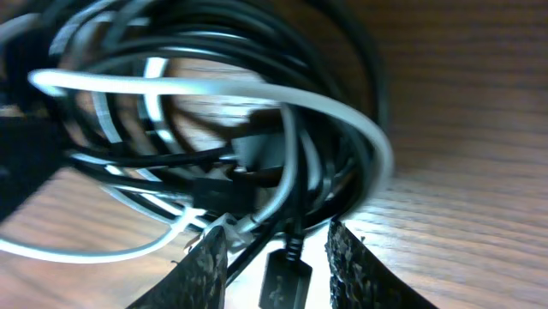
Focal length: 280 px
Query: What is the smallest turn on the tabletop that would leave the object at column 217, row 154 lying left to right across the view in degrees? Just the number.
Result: 2
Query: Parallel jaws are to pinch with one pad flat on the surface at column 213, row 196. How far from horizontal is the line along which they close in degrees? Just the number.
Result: 70
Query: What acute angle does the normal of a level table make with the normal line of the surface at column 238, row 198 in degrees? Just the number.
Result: 40
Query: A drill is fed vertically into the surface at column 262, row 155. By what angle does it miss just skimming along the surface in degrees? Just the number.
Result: 75
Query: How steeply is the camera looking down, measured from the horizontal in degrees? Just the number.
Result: 60
